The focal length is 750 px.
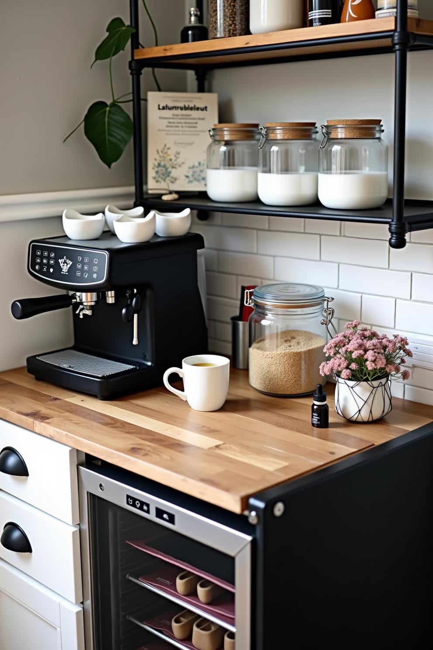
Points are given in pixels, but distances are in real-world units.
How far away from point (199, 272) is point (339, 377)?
0.62 meters

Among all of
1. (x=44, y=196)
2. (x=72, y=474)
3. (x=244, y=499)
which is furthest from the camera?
(x=44, y=196)

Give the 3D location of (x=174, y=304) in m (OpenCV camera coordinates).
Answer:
(-0.11, -0.05, 1.97)

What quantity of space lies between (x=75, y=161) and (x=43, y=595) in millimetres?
1166

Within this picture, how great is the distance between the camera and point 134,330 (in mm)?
1924

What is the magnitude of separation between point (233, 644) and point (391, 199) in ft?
3.58

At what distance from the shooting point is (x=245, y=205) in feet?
6.25

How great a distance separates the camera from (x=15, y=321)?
2096 millimetres

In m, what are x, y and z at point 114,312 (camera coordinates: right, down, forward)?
(-0.27, -0.03, 1.97)

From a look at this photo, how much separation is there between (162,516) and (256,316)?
637mm

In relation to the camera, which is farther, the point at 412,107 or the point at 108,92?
the point at 108,92

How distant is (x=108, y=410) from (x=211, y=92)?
1040mm

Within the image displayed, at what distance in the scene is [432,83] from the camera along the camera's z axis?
5.59 ft

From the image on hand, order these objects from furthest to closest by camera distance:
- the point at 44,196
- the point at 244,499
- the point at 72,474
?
the point at 44,196 > the point at 72,474 > the point at 244,499

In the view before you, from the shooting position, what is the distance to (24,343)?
2135mm

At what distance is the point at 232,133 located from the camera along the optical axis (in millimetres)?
1929

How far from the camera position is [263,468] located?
142 cm

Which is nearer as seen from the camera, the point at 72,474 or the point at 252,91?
the point at 72,474

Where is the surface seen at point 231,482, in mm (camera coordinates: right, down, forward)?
(27, 285, 1362)

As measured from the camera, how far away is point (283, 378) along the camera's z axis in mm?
1842

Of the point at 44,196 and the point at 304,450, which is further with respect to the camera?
the point at 44,196

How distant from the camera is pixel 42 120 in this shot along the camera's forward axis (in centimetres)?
205

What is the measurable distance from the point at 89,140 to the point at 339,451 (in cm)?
114
